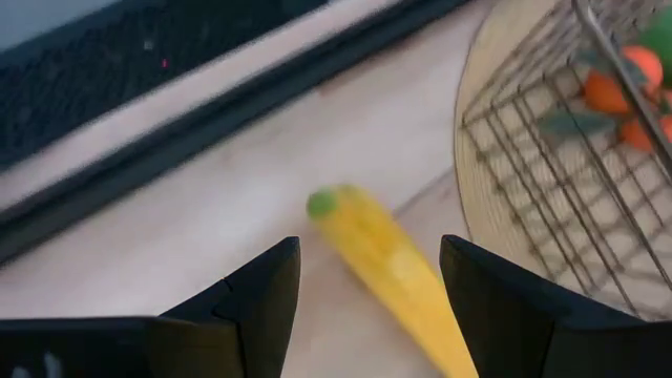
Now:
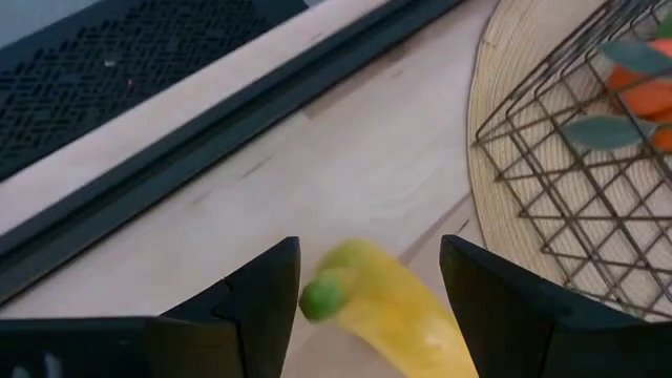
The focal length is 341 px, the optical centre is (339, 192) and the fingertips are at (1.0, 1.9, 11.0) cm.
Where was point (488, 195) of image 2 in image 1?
[470, 173]
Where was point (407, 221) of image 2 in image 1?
[398, 186]
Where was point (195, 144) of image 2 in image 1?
[218, 116]
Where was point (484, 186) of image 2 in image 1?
[466, 164]
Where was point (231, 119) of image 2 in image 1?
[250, 96]
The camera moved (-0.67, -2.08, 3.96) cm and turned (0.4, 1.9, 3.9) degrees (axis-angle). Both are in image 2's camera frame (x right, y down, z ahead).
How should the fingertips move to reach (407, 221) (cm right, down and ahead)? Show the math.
Match in image 1: (398, 186)
Lens distortion: small
With the camera's turn undone = (398, 186) rotated by (-0.4, -1.9, -3.9) degrees = (386, 185)
Disparity in y = 185 - 221 = -36 px
Pixels from centre = 185 - 192 = -7 px
Depth = (focal length * move down - pixels from centre * move ahead) / disparity = (341 * (-2.08) - (-7) * 3.96) / (-36) = (-709.28 - (-27.72)) / (-36) = -681.56 / (-36) = 18.9 cm
Right of the camera = (x - centre x) * depth / focal length = (407 - 339) * 18.9 / 341 = 3.8 cm
Down from the camera = (y - centre y) * depth / focal length = (221 - 192) * 18.9 / 341 = 1.6 cm
From the fingertips = (right, down, depth) - fingertips = (3.8, 1.6, 18.9) - (1.0, 1.9, 11.0) = (2.8, -0.3, 7.9) cm
Would the fingertips close on that exact spot? no
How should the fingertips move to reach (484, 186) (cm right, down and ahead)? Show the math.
Match in image 1: (466, 164)
Lens distortion: small
With the camera's turn undone = (466, 164) rotated by (-0.4, -1.9, -3.9) degrees = (451, 159)
Disparity in x = 451 - 484 = -33 px
Pixels from centre = 451 - 339 = 112 px
Depth = (focal length * move right - pixels from centre * move ahead) / disparity = (341 * (-0.67) - 112 * 3.96) / (-33) = (-228.47 - 443.52) / (-33) = -671.99 / (-33) = 20.4 cm
Right of the camera = (x - centre x) * depth / focal length = (484 - 339) * 20.4 / 341 = 8.7 cm
Down from the camera = (y - centre y) * depth / focal length = (186 - 192) * 20.4 / 341 = -0.4 cm
From the fingertips = (right, down, depth) - fingertips = (8.7, -0.4, 20.4) - (1.0, 1.9, 11.0) = (7.7, -2.3, 9.4) cm
Would the fingertips close on that exact spot? no
